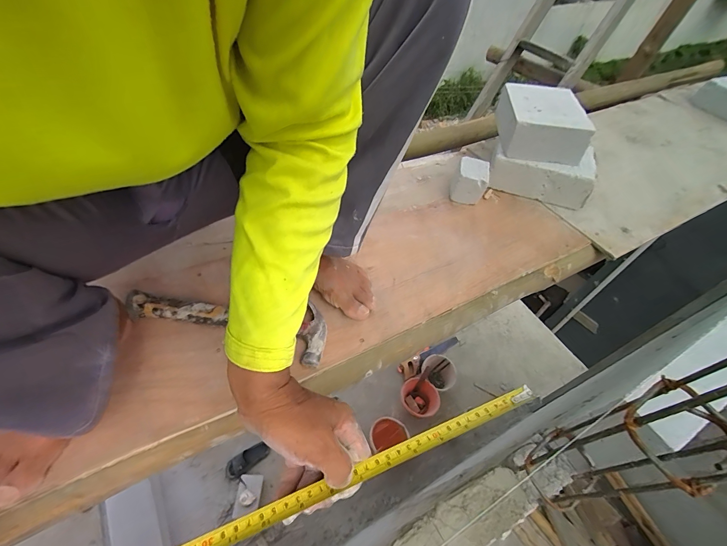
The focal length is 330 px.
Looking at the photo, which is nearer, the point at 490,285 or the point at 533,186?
the point at 490,285

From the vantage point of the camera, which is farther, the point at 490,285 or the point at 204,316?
the point at 490,285

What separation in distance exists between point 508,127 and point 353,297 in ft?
1.705

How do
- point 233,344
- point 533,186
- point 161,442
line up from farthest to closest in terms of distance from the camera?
1. point 533,186
2. point 161,442
3. point 233,344

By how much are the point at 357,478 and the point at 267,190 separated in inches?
9.63

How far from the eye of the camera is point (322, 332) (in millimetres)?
458

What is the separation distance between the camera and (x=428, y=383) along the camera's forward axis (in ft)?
7.388

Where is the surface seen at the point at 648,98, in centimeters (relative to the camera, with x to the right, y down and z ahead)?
(93.8, -57.4, 109.1)

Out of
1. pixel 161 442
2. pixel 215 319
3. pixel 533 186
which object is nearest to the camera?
pixel 161 442

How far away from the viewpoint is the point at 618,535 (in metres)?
1.820

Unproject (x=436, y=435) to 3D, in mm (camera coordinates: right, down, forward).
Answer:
(64, 142, 291)

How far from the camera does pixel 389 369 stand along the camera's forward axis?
7.824ft

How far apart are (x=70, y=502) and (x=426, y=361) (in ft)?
7.061

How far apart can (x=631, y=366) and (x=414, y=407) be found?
1.226 metres

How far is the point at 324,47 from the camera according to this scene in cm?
19.3

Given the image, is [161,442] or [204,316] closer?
[161,442]

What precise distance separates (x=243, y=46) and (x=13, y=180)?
13.4cm

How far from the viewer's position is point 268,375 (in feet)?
0.851

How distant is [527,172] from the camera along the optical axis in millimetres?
697

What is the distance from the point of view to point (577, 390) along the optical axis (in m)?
1.799

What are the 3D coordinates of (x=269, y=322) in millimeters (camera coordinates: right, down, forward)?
(-75, 39, 262)

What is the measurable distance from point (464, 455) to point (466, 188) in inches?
79.32

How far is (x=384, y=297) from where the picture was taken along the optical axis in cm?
53.6
